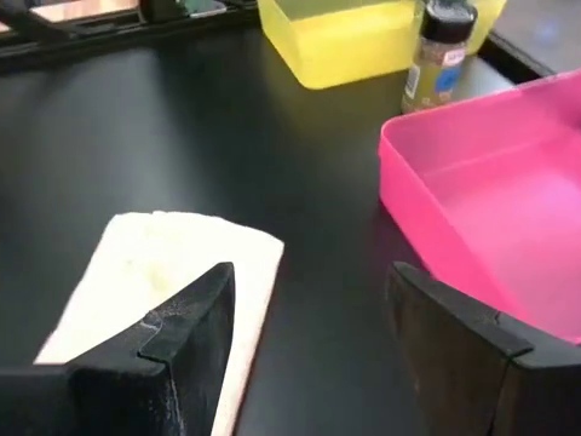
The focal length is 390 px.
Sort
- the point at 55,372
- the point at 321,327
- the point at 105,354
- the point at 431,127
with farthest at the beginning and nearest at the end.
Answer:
the point at 431,127 → the point at 321,327 → the point at 105,354 → the point at 55,372

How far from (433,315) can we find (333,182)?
278 mm

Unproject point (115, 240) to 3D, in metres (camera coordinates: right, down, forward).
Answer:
(-0.136, 0.017, 0.303)

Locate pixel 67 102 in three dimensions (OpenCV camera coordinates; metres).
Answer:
(-0.254, -0.131, 0.436)

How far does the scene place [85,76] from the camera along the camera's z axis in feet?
1.537

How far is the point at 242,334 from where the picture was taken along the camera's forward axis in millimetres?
261

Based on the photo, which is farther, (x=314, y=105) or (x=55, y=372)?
(x=314, y=105)

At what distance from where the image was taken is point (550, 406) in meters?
0.052

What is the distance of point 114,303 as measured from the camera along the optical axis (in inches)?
10.71

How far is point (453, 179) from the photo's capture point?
0.351 metres

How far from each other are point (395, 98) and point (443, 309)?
39.3 centimetres

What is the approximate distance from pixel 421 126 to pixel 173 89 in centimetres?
28.6

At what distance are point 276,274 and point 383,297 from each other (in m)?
0.079

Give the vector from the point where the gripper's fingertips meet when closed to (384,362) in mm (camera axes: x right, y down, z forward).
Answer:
(52, 76, 147)

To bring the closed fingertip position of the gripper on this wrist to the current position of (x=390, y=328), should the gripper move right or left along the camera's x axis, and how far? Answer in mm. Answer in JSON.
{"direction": "right", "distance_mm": 60}

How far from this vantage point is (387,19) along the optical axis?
1.772 feet

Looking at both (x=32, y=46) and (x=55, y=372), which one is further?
(x=32, y=46)

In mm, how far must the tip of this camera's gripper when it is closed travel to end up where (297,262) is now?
192

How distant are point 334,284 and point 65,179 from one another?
26.4cm

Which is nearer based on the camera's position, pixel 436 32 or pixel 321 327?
pixel 321 327

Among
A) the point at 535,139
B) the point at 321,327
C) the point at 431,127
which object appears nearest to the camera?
the point at 321,327

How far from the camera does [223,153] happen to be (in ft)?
1.242

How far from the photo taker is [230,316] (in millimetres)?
98

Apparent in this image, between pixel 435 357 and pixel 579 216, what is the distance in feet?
1.065

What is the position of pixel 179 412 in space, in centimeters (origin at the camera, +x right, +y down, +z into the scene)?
(-1.8, 3.2, 6.4)

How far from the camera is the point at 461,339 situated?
0.071 metres

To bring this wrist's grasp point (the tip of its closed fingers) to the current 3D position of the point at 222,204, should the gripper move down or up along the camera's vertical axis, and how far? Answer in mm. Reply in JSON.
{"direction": "up", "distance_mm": 30}
